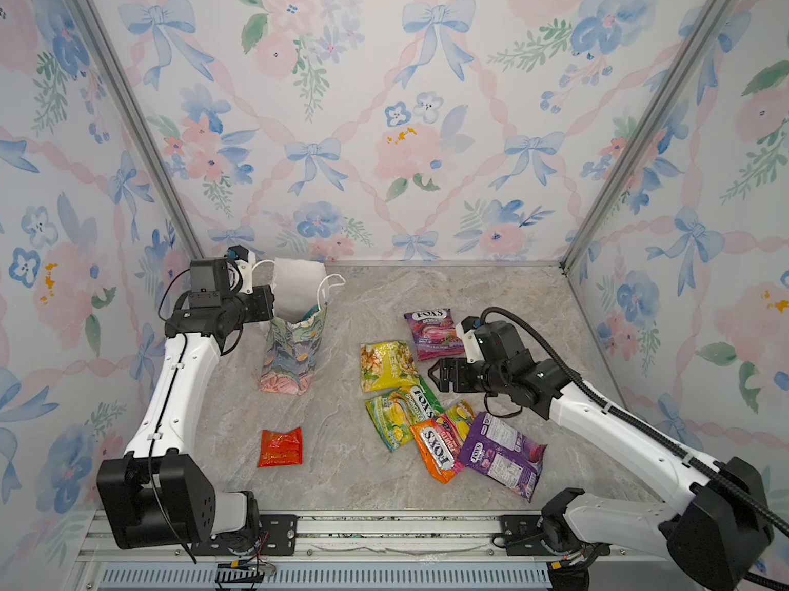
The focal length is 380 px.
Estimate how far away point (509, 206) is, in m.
1.117
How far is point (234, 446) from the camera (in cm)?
86.9
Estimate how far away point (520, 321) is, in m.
0.601
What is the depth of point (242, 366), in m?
0.998
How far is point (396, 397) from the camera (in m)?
0.911
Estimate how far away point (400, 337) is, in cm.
106.0
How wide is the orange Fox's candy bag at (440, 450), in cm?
9.3
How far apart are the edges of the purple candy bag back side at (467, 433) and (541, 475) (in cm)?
17.0
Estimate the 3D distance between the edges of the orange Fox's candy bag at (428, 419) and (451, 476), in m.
0.125
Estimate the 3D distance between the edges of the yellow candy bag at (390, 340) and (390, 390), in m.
0.126
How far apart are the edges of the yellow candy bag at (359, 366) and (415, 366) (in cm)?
14.2
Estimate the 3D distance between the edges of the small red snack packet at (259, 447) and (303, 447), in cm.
9.7
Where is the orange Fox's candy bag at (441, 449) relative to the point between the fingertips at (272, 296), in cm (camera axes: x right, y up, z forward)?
36.6, -33.6, 1.6
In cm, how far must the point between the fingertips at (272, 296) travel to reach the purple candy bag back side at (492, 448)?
57.7
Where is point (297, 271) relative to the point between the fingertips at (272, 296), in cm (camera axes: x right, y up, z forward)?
4.2, 5.9, 7.2
